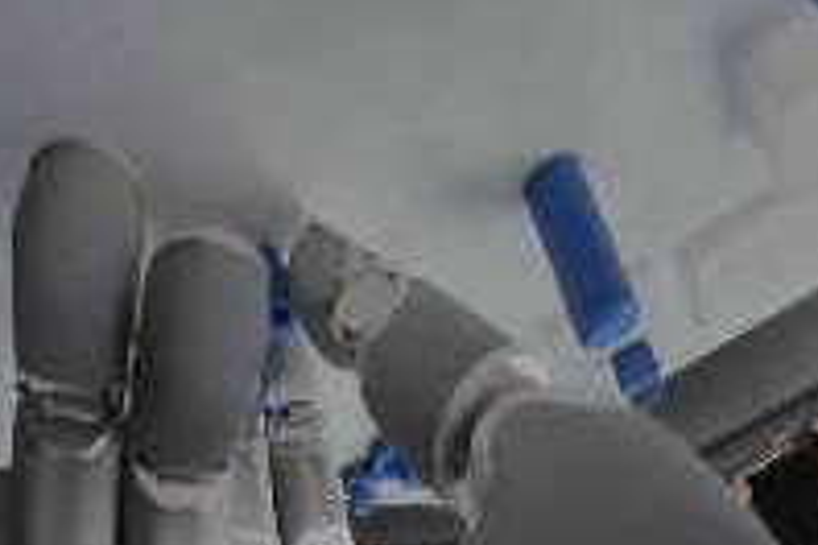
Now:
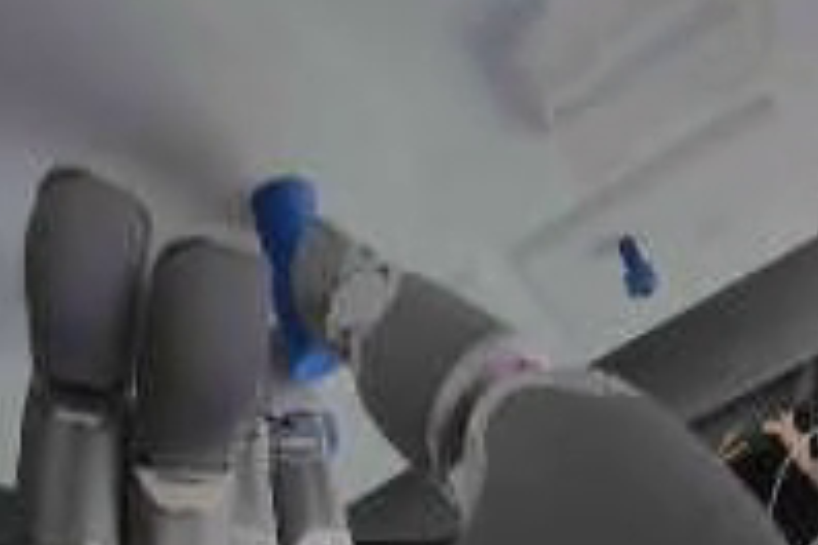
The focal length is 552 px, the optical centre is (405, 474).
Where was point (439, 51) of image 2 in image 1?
[689, 54]
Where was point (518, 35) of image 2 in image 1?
[749, 47]
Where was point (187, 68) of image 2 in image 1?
[487, 32]
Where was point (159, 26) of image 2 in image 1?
out of view
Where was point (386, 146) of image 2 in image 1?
[620, 139]
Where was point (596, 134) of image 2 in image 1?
[776, 141]
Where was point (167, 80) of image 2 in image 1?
[464, 41]
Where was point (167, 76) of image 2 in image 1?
[466, 36]
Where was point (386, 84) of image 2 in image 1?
[640, 79]
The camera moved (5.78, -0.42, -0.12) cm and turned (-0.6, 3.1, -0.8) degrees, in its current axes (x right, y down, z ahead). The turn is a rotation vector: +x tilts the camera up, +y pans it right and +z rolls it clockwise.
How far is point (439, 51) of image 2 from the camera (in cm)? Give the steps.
Same point in image 1: (689, 54)
Lens distortion: too large to triangulate
Estimated depth: about 11.6 cm
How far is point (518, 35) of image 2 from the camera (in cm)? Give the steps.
Same point in image 1: (749, 47)
Lens distortion: too large to triangulate
Estimated depth: about 11.7 cm
